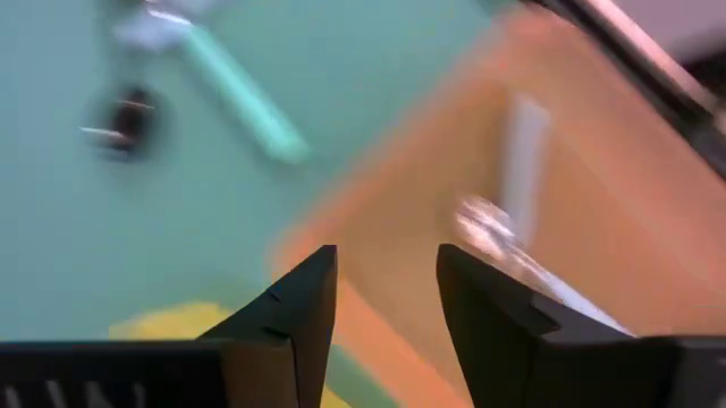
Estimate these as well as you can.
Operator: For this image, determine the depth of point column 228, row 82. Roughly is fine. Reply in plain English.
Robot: Approximately 244 mm.
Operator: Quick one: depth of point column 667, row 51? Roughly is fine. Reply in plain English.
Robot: It's about 228 mm away.
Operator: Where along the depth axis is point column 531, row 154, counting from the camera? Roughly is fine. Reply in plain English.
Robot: Somewhere near 237 mm.
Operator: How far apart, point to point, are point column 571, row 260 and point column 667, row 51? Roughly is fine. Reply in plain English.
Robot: Roughly 143 mm.
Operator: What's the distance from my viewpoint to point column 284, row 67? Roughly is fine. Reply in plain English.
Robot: 244 mm from the camera.
